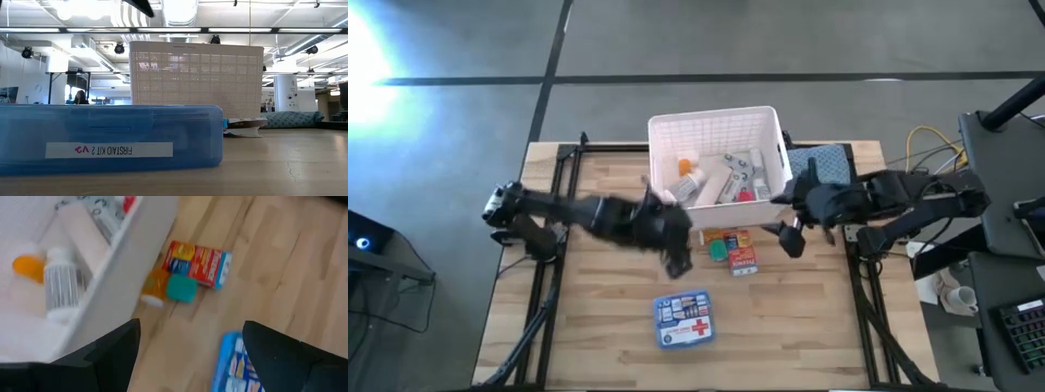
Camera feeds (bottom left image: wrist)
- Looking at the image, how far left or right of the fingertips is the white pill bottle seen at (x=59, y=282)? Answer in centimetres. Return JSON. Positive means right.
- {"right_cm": -20.1}
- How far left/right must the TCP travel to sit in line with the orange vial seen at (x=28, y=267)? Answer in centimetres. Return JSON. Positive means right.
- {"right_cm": -26.5}
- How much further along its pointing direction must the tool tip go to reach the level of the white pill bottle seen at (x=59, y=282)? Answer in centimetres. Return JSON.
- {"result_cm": 17.7}
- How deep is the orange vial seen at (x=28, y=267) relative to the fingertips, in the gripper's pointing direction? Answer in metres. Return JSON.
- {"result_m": 0.202}
